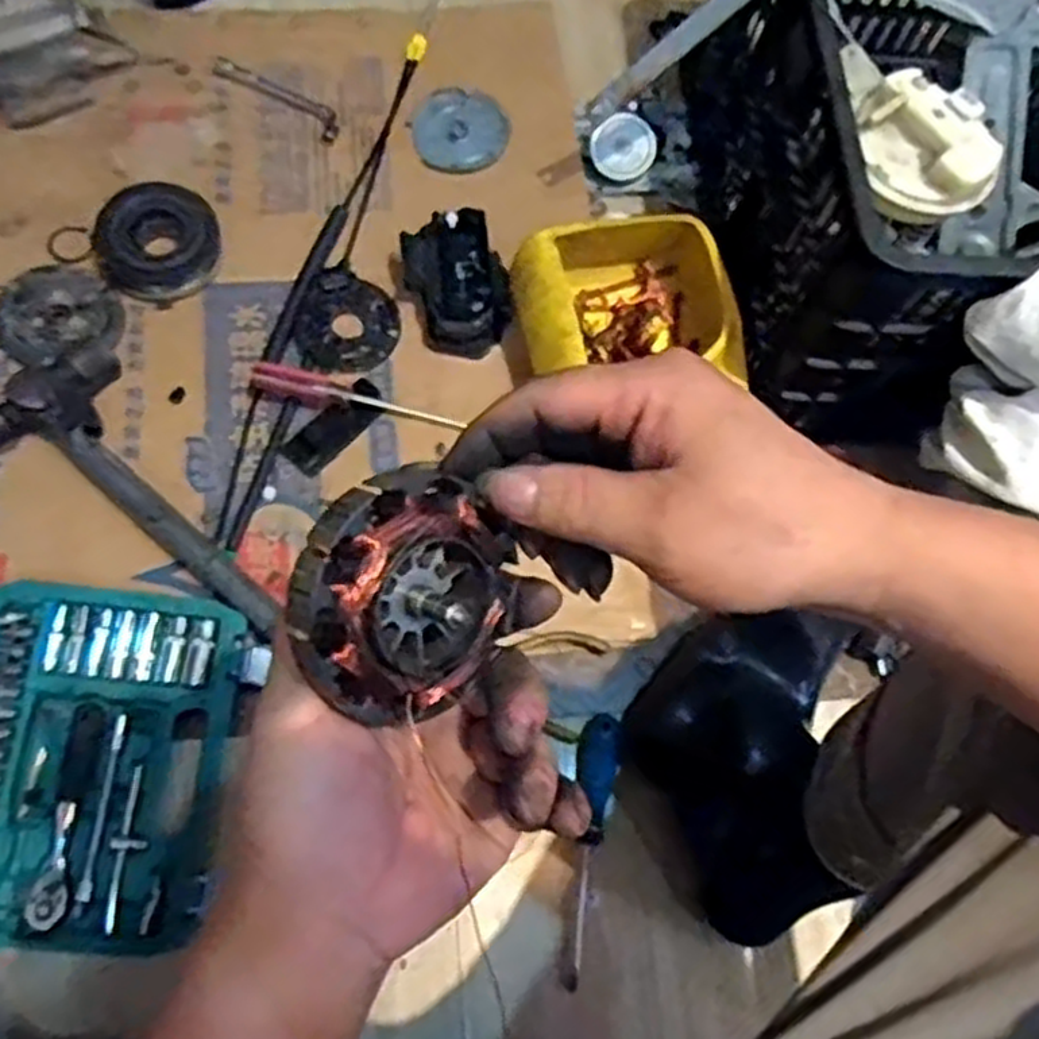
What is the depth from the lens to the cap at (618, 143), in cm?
96.1
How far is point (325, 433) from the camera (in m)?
0.82
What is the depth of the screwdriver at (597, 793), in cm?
74.0
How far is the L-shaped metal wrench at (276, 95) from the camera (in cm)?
95.2
